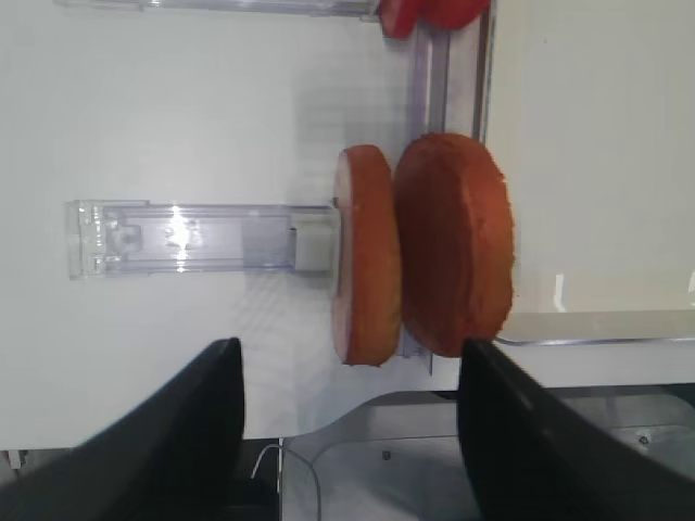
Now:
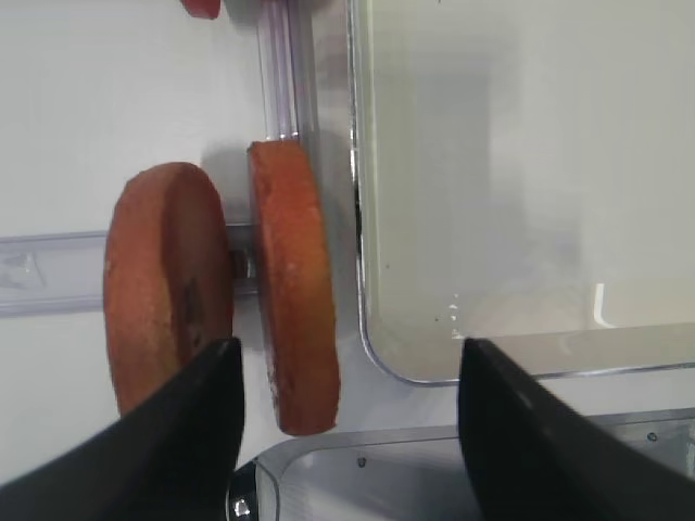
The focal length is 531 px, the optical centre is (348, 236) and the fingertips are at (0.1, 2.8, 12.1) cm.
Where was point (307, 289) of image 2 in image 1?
[498, 232]
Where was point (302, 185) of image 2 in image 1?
[489, 162]
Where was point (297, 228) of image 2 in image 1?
[489, 190]
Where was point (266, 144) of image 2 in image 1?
[445, 135]
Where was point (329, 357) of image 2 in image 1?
[507, 285]
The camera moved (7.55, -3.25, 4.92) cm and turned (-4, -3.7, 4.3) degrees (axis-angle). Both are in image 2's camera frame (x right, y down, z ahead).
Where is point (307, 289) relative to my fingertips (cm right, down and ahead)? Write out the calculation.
In image 1: (498, 232)
Lens distortion: small
With the camera's turn undone = (498, 232) rotated by (4, 3.7, -4.3) degrees = (534, 182)
Parallax in x = 534 - 307 = 227 px
Pixels from centre = 534 - 348 = 186 px
Depth = (focal length * move right - pixels from centre * move ahead) / parallax = (531 * 7.55 - 186 * 4.92) / 227 = (4009.05 - 915.12) / 227 = 3093.93 / 227 = 13.6 cm
Right of the camera = (x - centre x) * depth / focal length = (307 - 348) * 13.6 / 531 = -1.1 cm
Down from the camera = (y - centre y) * depth / focal length = (289 - 236) * 13.6 / 531 = 1.4 cm
Offset = (right, down, depth) - fingertips = (-1.1, 1.4, 13.6) - (0.1, 2.8, 12.1) = (-1.2, -1.4, 1.5) cm
Is that point where the fingertips would close? no
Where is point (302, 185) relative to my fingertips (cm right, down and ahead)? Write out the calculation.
In image 1: (489, 162)
Lens distortion: small
With the camera's turn undone = (489, 162) rotated by (4, 3.7, -4.3) degrees = (521, 110)
Parallax in x = 521 - 302 = 219 px
Pixels from centre = 521 - 348 = 173 px
Depth = (focal length * move right - pixels from centre * move ahead) / parallax = (531 * 7.55 - 173 * 4.92) / 219 = (4009.05 - 851.16) / 219 = 3157.89 / 219 = 14.4 cm
Right of the camera = (x - centre x) * depth / focal length = (302 - 348) * 14.4 / 531 = -1.2 cm
Down from the camera = (y - centre y) * depth / focal length = (185 - 236) * 14.4 / 531 = -1.4 cm
Offset = (right, down, depth) - fingertips = (-1.2, -1.4, 14.4) - (0.1, 2.8, 12.1) = (-1.3, -4.2, 2.3) cm
Is that point where the fingertips would close? no
